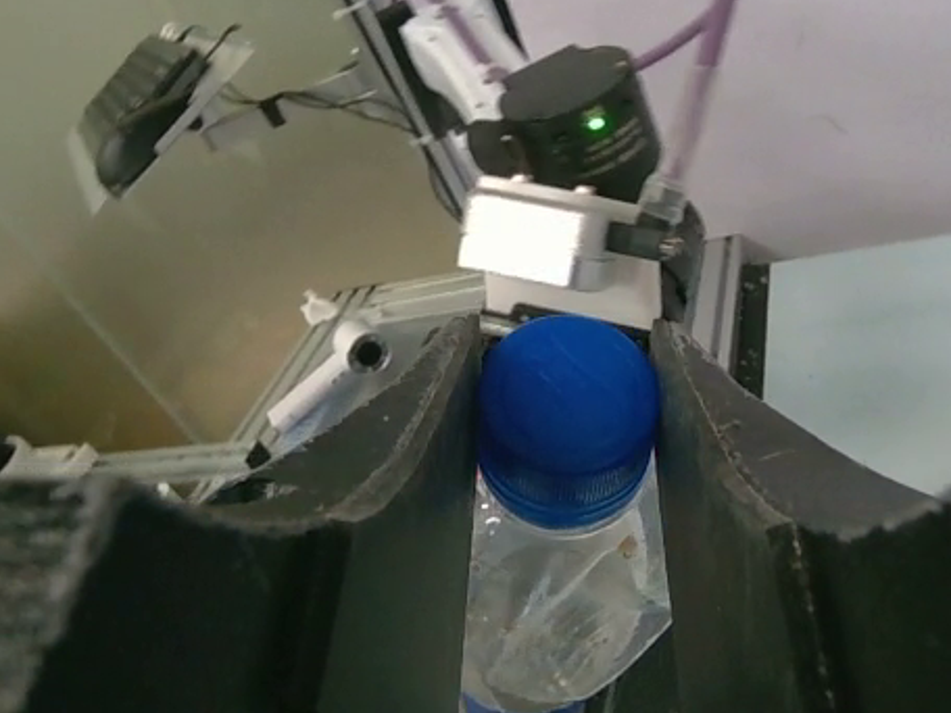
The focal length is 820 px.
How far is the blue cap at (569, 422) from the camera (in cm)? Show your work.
Physical size ≈ 3.5 cm
Opposite edges: (569, 315), (569, 526)
Size in pixels = 526 - 315 = 211 px
Depth = focal length * physical size / size in pixels = 820 * 3.5 / 211 = 13.6 cm
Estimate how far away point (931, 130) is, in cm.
80.0
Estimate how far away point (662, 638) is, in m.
0.559
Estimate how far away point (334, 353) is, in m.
1.028
